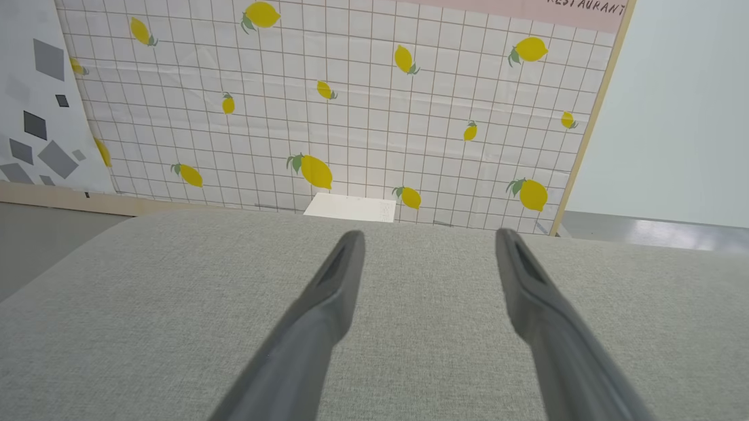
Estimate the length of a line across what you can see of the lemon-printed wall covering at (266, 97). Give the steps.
Real span ≈ 119.8 cm
Endpoints: (77, 79), (585, 129)
Span in pixels = √((585 − 77)² + (129 − 79)²) = 510 px
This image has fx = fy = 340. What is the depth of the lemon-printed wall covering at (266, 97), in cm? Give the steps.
Distance from the camera = focal length × real span / span in pixels = 340 × 119.8 / 510 = 79.9 cm
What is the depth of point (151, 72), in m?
0.739
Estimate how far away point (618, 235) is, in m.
1.066
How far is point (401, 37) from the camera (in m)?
0.706
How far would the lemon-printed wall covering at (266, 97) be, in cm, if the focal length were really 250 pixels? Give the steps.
Distance from the camera = focal length × real span / span in pixels = 250 × 119.8 / 510 = 58.7 cm
